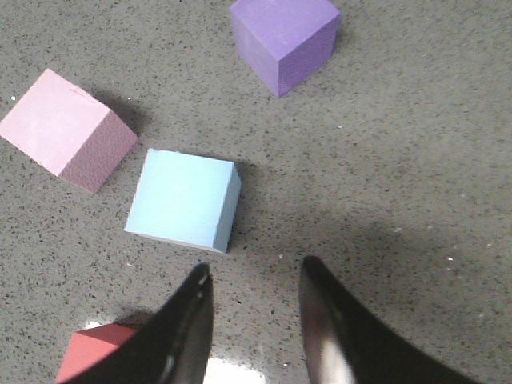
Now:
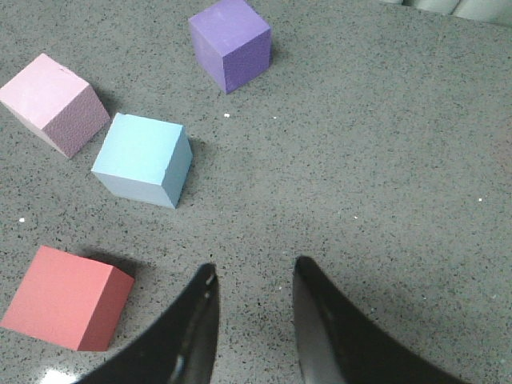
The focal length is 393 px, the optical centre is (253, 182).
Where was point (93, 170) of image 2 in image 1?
[126, 228]
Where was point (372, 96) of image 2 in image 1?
[467, 91]
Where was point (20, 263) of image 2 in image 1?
[51, 326]
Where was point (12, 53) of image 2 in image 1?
[12, 55]
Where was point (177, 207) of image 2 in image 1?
[227, 251]
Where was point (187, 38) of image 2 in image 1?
[224, 22]
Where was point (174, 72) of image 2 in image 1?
[211, 70]
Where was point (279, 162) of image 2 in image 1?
[350, 187]
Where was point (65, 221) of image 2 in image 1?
[97, 272]
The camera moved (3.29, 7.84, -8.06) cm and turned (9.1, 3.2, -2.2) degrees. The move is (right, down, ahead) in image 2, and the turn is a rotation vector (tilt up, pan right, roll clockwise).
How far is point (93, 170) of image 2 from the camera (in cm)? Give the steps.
Same point in image 1: (126, 228)
Lens distortion: small
Corrected for the turn = (126, 228) rotated by (-9.1, -3.2, 2.2) degrees = (94, 289)
Parallax in y = 289 - 170 = 119 px
Pixels from centre = 289 - 182 = 107 px
Depth = (focal length * move down - pixels from centre * move ahead) / parallax = (393 * 7.84 - 107 * (-8.06)) / 119 = (3081.12 - (-862.42)) / 119 = 3943.54 / 119 = 33.1 cm
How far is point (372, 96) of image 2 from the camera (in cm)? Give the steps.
Same point in image 1: (467, 91)
Lens distortion: small
Corrected for the turn = (467, 91) rotated by (-9.1, -3.2, 2.2) degrees = (437, 164)
Parallax in y = 164 - 96 = 68 px
Pixels from centre = 164 - 182 = -18 px
Depth = (focal length * move down - pixels from centre * move ahead) / parallax = (393 * 7.84 - (-18) * (-8.06)) / 68 = (3081.12 - 145.08) / 68 = 2936.04 / 68 = 43.2 cm
